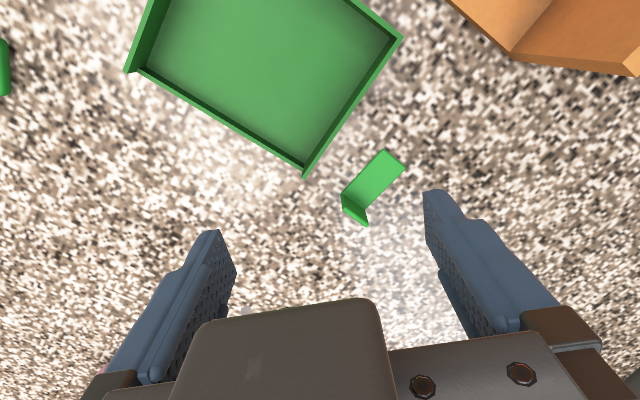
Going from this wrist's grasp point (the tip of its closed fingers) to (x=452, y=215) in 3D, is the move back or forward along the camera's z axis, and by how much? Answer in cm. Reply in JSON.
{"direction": "back", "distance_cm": 3.3}

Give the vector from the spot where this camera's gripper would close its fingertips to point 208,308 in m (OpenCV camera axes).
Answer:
(-0.046, 0.026, -0.028)

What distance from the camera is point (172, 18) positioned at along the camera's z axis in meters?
0.281

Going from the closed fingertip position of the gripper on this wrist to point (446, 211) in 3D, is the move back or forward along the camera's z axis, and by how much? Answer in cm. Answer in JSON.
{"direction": "back", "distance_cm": 2.9}

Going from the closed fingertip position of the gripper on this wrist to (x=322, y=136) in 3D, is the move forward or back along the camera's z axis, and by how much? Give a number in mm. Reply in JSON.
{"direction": "forward", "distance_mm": 172}

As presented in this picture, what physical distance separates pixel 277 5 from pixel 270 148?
4.85 inches

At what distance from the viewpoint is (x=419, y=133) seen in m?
0.334

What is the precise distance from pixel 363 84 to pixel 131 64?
19.6 cm

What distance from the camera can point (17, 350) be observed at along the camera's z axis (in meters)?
0.476

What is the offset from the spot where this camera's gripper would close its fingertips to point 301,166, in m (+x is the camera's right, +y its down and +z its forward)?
(-0.021, -0.051, 0.174)

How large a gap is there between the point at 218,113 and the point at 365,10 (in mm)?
159

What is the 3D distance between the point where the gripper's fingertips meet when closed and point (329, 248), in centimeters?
24.5

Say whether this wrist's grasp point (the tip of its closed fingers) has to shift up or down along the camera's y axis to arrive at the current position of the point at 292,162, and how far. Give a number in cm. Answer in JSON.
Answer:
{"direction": "up", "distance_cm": 5.4}

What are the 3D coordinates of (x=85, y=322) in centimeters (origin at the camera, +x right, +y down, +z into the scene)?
(-32.4, 16.9, 45.1)

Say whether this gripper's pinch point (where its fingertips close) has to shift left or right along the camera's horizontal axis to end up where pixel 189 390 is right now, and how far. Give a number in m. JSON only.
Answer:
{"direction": "left", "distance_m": 0.020}

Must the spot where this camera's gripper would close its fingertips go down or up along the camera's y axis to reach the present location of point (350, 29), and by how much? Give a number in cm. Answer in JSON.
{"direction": "up", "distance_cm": 16.6}

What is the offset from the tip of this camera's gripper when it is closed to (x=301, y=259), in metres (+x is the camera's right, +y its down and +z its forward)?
(-0.025, 0.057, 0.248)

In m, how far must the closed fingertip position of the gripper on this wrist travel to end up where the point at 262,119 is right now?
0.199

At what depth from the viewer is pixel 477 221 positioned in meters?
0.118

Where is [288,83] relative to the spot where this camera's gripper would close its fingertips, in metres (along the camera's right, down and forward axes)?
(-0.031, -0.126, 0.149)
